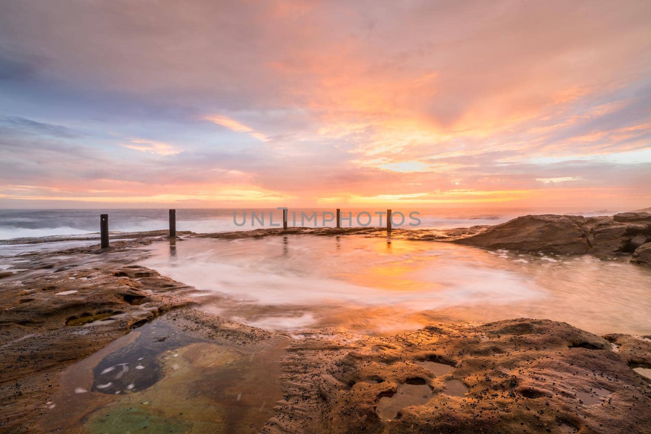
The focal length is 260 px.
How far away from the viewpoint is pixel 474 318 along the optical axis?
5.20 meters

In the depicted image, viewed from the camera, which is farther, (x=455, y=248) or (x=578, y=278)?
(x=455, y=248)

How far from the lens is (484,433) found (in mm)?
1972

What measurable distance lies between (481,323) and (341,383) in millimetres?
3278

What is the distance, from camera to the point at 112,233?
2222 centimetres

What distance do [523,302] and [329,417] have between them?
6.05 meters

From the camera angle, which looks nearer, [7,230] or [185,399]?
[185,399]

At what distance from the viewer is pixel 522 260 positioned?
10.8m

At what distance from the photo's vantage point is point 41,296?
5.23 meters

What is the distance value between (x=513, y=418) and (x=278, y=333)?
133 inches

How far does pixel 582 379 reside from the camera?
2576 millimetres

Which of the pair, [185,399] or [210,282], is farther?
[210,282]

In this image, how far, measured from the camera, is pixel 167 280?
755 cm

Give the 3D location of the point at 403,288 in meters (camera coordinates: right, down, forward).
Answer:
(2.28, 2.10, 7.54)

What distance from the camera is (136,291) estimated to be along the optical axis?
5988 mm

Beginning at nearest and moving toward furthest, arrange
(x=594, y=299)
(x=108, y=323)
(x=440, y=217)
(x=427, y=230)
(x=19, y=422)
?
(x=19, y=422), (x=108, y=323), (x=594, y=299), (x=427, y=230), (x=440, y=217)

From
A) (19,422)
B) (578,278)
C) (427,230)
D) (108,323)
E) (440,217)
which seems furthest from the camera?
(440,217)

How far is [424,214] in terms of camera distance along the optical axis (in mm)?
72125

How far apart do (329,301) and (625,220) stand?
1487cm

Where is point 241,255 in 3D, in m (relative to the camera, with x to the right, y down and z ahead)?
(-4.12, 1.88, 12.73)

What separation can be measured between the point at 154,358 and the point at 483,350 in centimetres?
438

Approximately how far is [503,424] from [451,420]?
0.38 m

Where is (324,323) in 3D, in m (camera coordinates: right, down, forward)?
(-0.02, 2.08, 5.07)
